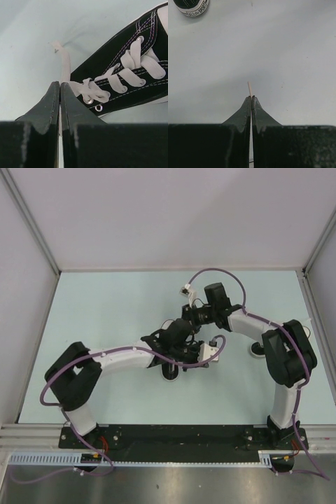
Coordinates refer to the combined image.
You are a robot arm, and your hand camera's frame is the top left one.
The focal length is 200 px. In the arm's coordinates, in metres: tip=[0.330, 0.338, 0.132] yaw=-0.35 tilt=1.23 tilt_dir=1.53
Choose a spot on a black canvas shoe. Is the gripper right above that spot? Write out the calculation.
Black canvas shoe: at (151, 67)
Spot straight below the gripper: (92, 89)
Error right in the image ≈ 0.050 m
Error up in the image ≈ 0.015 m
Image right, in the arm's axes = (cos(yaw), sin(yaw)) = (cos(-0.35), sin(-0.35)) = (0.939, -0.343)
Image up, in the arm's axes = (-sin(yaw), cos(yaw)) = (0.343, 0.939)
Move = error right × image right + error up × image up = 0.050 × (0.939, -0.343) + 0.015 × (0.343, 0.939) = (0.052, -0.003) m
Target = tip + move = (0.330, 0.338) + (0.052, -0.003) = (0.382, 0.335) m
Length of the move = √(0.052² + (-0.003)²) = 0.052 m
Lined up (within 0.02 m)? 0.052 ≥ 0.02, so no
